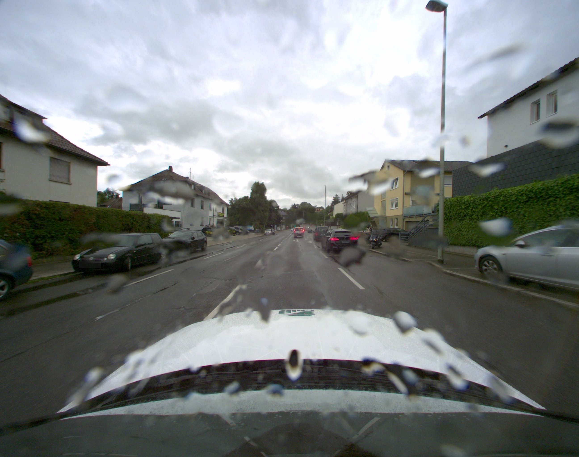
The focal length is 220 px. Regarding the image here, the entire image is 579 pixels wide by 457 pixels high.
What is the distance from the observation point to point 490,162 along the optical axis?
34.0ft

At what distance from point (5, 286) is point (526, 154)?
1682 centimetres

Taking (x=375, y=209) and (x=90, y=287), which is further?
(x=375, y=209)

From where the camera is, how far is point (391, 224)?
31590mm

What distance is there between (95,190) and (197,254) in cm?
1168

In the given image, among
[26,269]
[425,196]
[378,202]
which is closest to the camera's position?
[26,269]

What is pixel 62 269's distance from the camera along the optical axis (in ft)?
26.1

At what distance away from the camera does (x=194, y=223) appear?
112ft

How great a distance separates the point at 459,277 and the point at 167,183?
35028mm

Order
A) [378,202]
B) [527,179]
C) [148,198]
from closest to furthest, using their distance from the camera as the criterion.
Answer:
[527,179] → [148,198] → [378,202]

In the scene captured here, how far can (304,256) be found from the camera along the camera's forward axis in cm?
1142

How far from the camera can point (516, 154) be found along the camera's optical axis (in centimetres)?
916

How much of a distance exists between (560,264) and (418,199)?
2658 cm

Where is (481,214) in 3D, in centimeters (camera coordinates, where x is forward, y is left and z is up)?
(995, -860, 55)

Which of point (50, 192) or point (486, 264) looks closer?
point (486, 264)

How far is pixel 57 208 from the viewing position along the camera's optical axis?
905 cm

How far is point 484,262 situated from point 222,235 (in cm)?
3247

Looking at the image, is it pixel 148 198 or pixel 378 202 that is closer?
pixel 148 198

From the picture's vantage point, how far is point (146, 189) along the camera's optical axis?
30.2 meters

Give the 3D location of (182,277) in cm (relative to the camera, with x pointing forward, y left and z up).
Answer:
(706, 362, -161)

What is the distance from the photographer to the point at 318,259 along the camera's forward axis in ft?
34.8

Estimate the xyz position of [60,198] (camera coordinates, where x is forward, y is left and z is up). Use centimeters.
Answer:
(1476, 1589, 192)

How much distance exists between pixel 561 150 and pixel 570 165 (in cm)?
68
